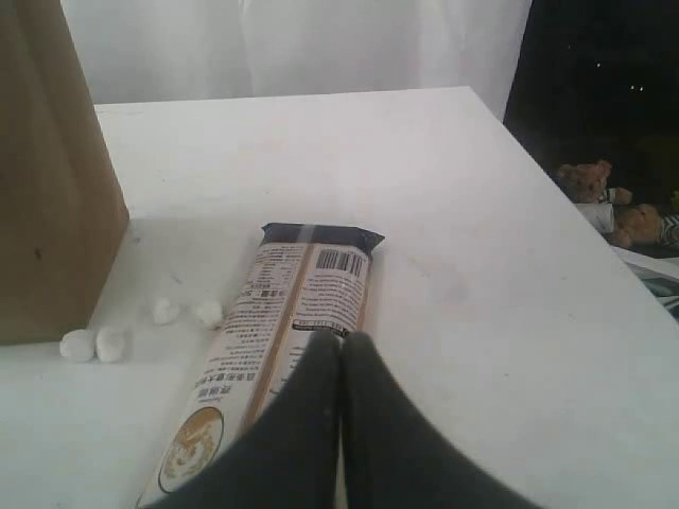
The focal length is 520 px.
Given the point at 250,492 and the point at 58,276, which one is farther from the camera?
the point at 58,276

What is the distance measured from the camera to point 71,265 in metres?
0.344

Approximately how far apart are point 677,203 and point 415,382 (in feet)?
5.014

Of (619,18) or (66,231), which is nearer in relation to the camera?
(66,231)

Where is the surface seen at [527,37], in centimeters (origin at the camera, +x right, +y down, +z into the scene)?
(26.4, -27.1, 73.5)

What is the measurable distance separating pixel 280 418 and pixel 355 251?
303 mm

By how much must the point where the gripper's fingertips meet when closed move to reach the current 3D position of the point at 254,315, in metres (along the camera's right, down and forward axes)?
(-0.053, 0.021, 0.211)

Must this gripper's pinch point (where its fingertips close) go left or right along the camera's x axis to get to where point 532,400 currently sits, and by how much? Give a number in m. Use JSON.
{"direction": "right", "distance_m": 0.112}

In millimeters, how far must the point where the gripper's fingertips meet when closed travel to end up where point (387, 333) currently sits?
235

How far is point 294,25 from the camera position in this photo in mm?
714

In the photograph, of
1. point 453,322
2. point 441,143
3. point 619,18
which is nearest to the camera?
point 453,322

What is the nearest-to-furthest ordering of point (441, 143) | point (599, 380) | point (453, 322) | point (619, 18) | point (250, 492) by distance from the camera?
point (250, 492), point (599, 380), point (453, 322), point (441, 143), point (619, 18)

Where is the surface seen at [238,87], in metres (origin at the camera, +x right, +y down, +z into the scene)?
(-0.145, -0.209, 0.759)

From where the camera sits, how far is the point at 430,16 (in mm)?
715

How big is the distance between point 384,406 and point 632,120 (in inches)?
74.81

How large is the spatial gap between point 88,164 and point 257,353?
0.196m

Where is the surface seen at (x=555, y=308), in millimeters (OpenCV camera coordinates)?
(151, 53, 367)

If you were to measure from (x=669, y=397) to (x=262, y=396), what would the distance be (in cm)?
23.4

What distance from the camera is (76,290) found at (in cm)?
34.9

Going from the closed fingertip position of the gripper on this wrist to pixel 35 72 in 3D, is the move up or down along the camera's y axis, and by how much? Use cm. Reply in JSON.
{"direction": "up", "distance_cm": 12.5}

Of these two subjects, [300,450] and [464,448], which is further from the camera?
[464,448]

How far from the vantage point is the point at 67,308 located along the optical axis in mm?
343

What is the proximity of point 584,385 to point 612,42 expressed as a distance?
61.27 inches

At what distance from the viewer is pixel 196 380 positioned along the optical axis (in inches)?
12.63

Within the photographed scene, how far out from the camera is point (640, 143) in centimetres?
175.9

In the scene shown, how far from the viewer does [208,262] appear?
0.418 m

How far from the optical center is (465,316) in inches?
14.24
